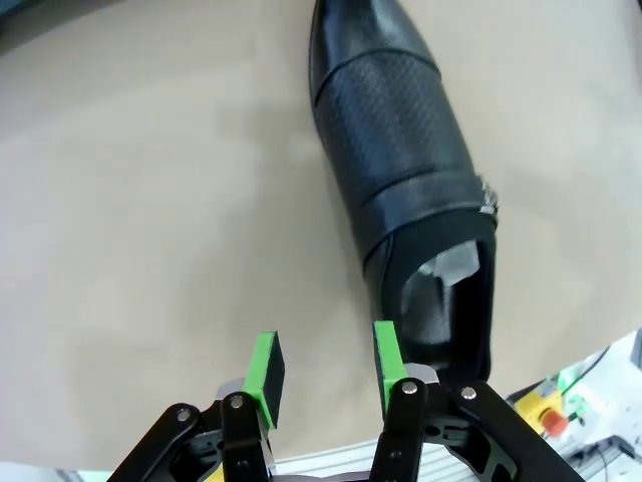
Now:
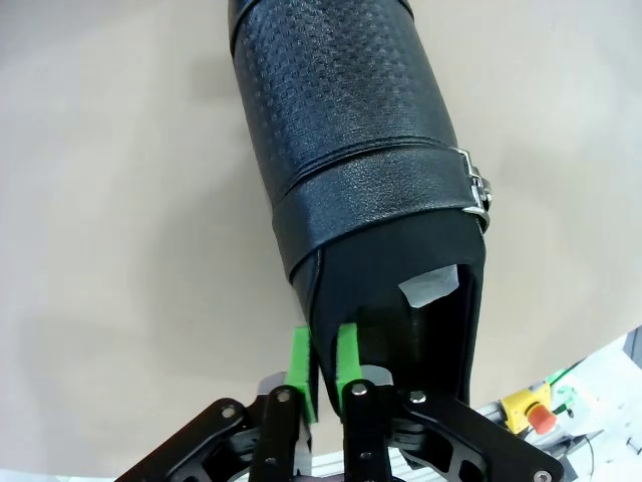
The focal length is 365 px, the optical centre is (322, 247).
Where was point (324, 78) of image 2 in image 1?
[389, 126]
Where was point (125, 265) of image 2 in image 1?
[211, 268]
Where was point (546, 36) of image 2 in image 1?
[540, 83]
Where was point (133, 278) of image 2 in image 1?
[217, 279]
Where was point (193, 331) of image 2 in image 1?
[263, 325]
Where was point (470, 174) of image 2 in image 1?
[484, 188]
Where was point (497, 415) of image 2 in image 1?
hidden
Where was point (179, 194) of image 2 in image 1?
[261, 210]
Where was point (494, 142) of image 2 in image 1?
[500, 171]
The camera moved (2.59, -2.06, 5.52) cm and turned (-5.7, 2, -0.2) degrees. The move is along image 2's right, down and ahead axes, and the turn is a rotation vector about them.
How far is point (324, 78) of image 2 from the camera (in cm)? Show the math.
In image 1: (389, 126)
Lens distortion: too large to triangulate
Depth by eye ≈ 11.3 cm
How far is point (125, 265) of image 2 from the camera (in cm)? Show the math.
In image 1: (211, 268)
Lens distortion: too large to triangulate
Depth by eye ≈ 18.5 cm
